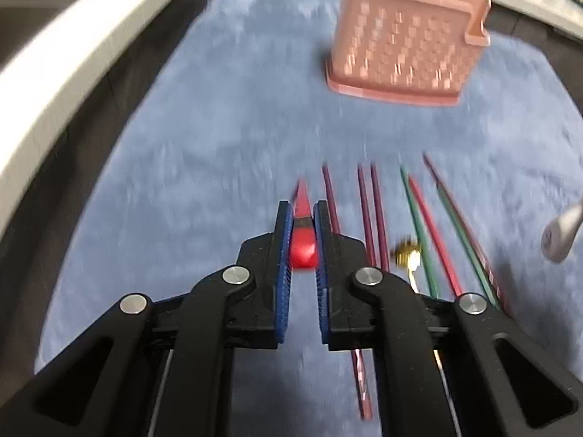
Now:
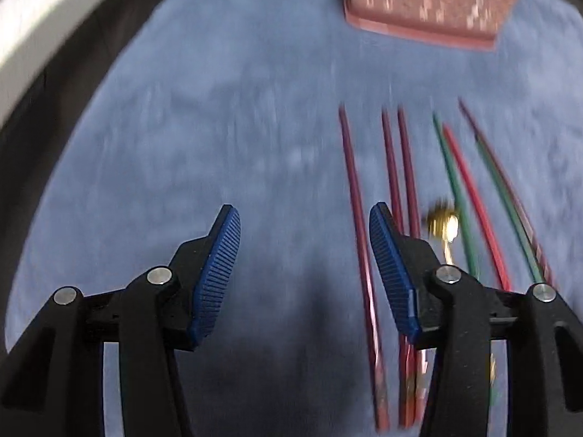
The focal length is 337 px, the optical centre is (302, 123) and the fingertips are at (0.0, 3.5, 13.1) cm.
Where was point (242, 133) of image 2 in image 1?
[245, 186]
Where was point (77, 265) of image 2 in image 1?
[112, 293]
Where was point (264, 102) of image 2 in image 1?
[261, 160]
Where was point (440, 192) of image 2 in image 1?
[405, 231]
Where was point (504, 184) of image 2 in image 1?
[460, 223]
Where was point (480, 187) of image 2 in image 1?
[439, 226]
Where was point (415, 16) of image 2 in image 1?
[387, 81]
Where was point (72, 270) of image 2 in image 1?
[107, 298]
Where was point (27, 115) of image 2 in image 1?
[51, 168]
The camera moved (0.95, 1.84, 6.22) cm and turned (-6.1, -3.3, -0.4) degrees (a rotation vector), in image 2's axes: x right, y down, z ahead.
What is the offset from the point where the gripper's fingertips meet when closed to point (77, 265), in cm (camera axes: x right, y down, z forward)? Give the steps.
Same point in image 1: (112, 293)
Lens distortion: too large to triangulate
Depth by eye ≈ 17.5 cm
Right of the camera ≈ -15.3 cm
Down from the camera ≈ 9.7 cm
From the fingertips = (right, down, depth) - fingertips = (-15.3, 9.7, 17.5) - (0.0, 3.5, 13.1) = (-15.3, 6.2, 4.4) cm
If I closed now, would that point be between the fingertips? no
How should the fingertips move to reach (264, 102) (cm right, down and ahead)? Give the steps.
Same point in image 1: (261, 160)
Lens distortion: small
With the camera's turn undone = (261, 160) rotated by (6.1, 3.3, 0.4) degrees = (281, 124)
Shift in y = 124 - 102 = 22 px
Pixels from centre = 124 - 123 = 1 px
Depth = (focal length · move down - pixels from centre · move ahead) / shift = (337 · 1.84 - 1 · 6.22) / 22 = (620.08 - 6.22) / 22 = 613.86 / 22 = 27.9 cm
Right of the camera = (x - centre x) · depth / focal length = (264 - 302) · 27.9 / 337 = -3.1 cm
Down from the camera = (y - centre y) · depth / focal length = (102 - 123) · 27.9 / 337 = -1.7 cm
From the fingertips = (right, down, depth) - fingertips = (-3.1, -1.7, 27.9) - (0.0, 3.5, 13.1) = (-3.1, -5.2, 14.8) cm
If I closed now, would that point be between the fingertips? no
